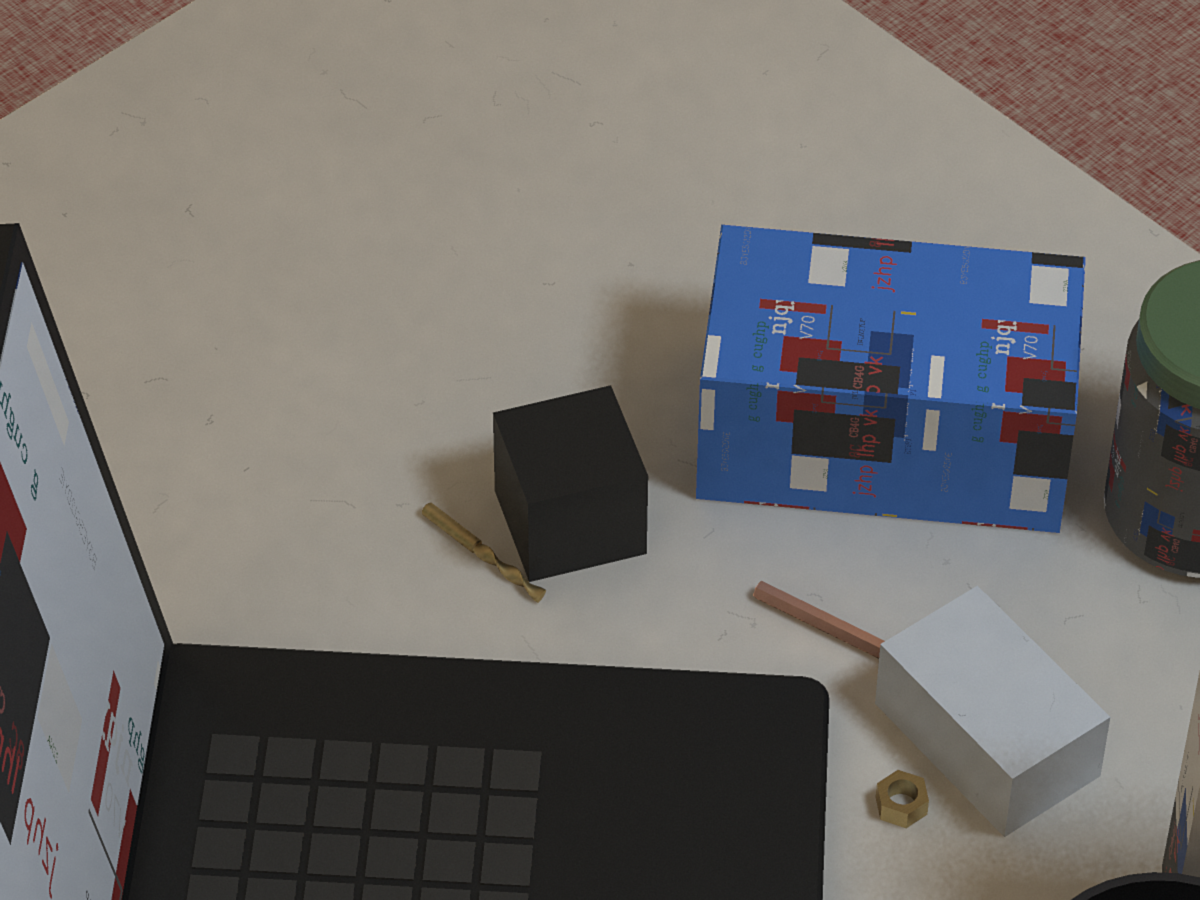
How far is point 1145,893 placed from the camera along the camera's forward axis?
1243 mm

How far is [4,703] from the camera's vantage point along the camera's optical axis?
47.12 inches

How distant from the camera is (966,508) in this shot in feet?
4.701

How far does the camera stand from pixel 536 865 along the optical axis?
1.332m

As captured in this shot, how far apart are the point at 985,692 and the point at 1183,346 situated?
13.3cm

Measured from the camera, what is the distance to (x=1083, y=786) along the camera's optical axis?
1.367 m

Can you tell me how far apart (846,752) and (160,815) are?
0.762ft

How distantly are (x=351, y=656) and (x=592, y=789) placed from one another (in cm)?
9.9

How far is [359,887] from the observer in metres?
1.326

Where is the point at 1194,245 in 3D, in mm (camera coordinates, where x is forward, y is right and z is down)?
(2379, 349, -120)

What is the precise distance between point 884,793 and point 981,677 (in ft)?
0.166

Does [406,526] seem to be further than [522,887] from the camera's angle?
Yes

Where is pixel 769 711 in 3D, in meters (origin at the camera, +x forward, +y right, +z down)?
(1.372, 0.057, 0.088)

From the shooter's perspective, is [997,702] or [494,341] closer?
[997,702]

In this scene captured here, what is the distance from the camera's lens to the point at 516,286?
1514 millimetres

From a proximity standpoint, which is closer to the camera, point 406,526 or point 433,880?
point 433,880

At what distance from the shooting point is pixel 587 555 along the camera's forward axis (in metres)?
1.422
